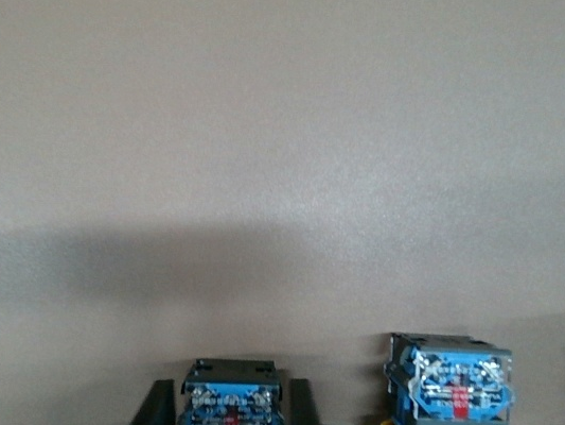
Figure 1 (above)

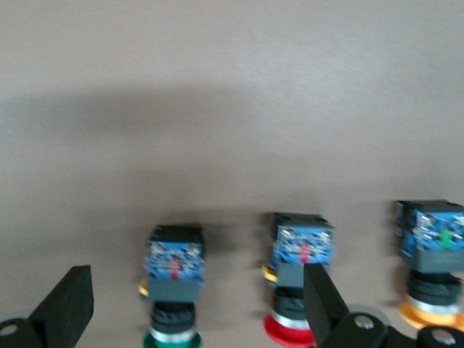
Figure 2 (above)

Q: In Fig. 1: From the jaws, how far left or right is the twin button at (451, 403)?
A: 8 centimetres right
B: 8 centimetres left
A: A
